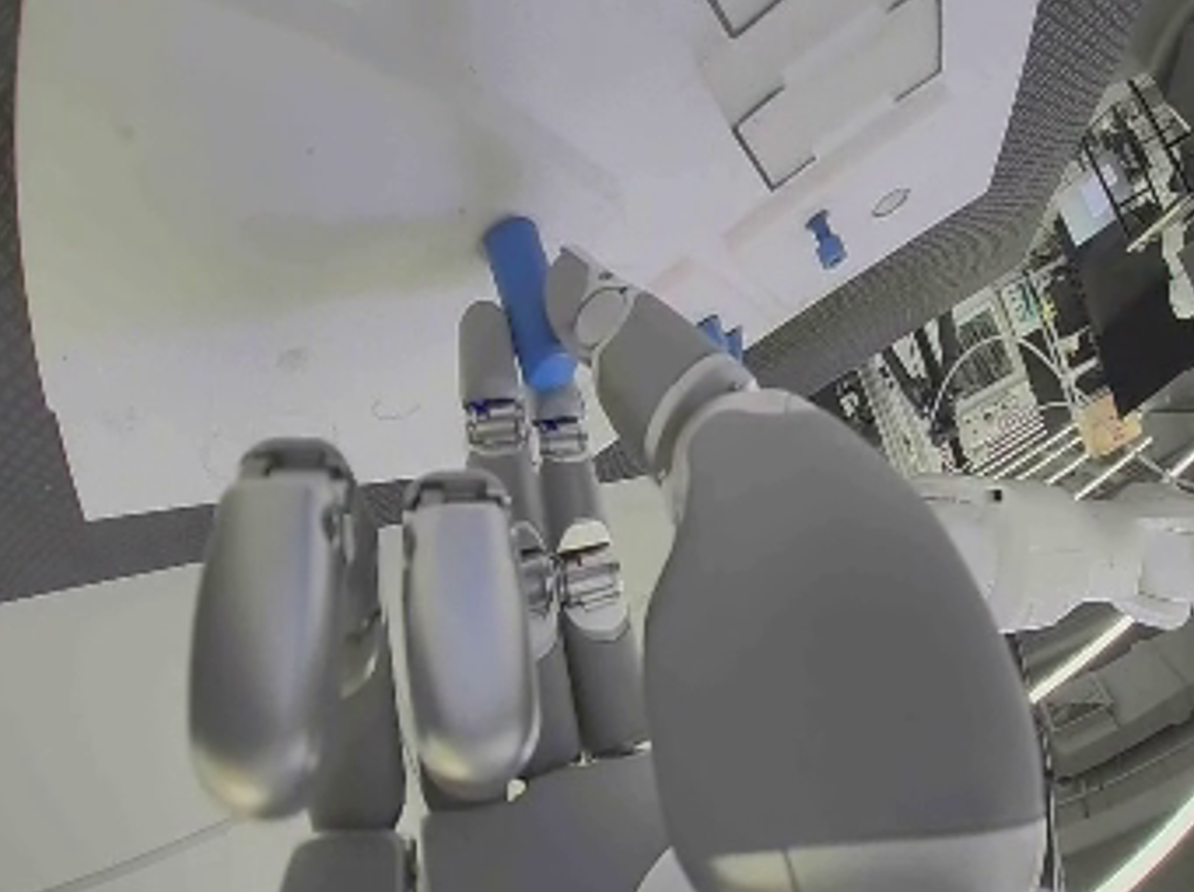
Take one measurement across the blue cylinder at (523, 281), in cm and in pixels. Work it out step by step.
True span ≈ 4.3 cm
Opposite edges: (506, 223), (556, 387)
Apparent span = √((556 - 506)² + (387 - 223)²) = 171 px
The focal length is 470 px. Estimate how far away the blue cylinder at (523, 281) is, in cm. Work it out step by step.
Depth = focal length · true span / apparent span = 470 · 4.3 / 171 = 11.8 cm
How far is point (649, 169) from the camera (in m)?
0.144
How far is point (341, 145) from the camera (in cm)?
8.0
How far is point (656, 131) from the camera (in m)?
0.130
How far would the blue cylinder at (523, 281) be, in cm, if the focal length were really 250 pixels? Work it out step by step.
Depth = focal length · true span / apparent span = 250 · 4.3 / 171 = 6.3 cm
